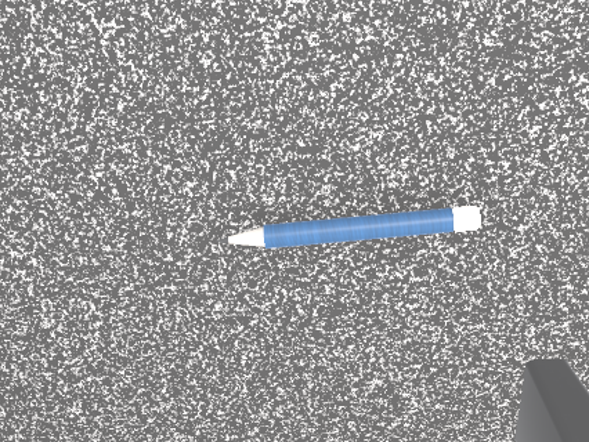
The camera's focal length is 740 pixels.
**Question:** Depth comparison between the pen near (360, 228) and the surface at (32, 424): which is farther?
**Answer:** surface at (32, 424)

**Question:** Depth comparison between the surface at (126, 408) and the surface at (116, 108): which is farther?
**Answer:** surface at (126, 408)

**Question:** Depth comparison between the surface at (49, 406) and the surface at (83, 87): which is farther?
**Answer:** surface at (49, 406)

